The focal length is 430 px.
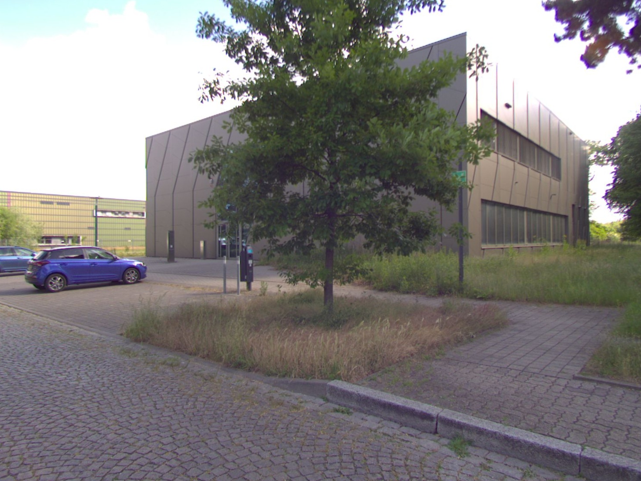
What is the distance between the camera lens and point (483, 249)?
19.8 metres

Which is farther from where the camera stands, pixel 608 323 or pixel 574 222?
pixel 574 222

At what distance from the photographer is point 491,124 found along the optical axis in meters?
7.12

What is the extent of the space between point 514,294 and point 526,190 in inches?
675

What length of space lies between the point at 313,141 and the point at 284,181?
1135 mm

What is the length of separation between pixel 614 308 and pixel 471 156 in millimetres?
5956

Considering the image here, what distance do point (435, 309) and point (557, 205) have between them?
27.4 meters

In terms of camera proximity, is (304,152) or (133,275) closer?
(304,152)

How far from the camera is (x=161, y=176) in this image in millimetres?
34234

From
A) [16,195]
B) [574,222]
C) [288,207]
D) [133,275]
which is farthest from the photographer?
[16,195]

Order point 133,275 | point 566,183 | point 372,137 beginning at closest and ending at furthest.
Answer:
point 372,137, point 133,275, point 566,183

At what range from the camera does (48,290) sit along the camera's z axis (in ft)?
45.8

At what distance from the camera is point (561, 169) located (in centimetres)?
3269

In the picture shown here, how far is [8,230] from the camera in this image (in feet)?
199

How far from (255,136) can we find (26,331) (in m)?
5.51

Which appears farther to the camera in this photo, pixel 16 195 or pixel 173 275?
pixel 16 195

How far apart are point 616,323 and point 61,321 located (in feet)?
34.6

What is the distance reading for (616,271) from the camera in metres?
14.5

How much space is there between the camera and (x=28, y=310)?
1078 cm

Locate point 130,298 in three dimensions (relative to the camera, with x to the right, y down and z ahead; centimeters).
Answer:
(-566, 166, 1270)

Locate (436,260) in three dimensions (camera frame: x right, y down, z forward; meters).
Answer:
(3.90, 0.65, 14.74)

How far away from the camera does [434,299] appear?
1099 cm

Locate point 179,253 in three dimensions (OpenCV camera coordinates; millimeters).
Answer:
(-10716, 941, 32486)
